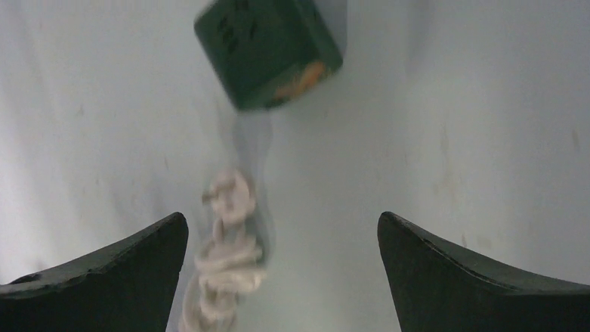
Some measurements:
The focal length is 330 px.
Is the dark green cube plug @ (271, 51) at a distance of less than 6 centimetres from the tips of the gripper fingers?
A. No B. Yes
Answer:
A.
